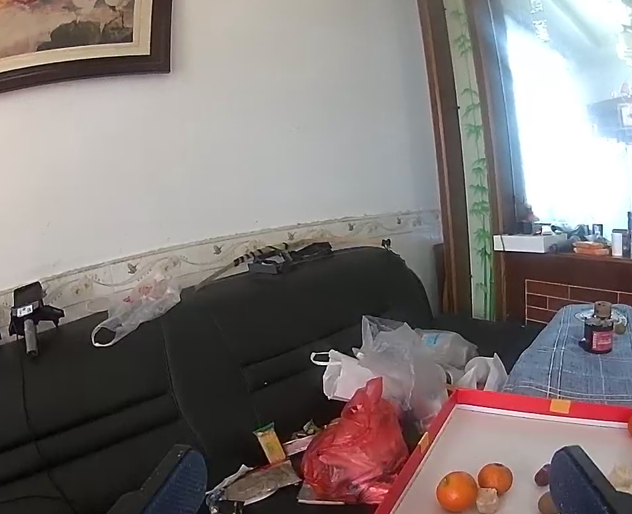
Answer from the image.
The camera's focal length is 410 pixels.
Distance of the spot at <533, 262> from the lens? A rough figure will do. It's roughly 139 centimeters from the lens.
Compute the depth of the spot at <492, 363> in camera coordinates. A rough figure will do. About 109 centimeters from the camera.
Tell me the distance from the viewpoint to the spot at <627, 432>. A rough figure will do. Close to 34 centimeters.
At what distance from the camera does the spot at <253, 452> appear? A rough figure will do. Around 97 centimeters.
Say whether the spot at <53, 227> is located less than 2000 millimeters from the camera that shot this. yes
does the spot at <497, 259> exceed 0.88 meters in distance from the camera yes
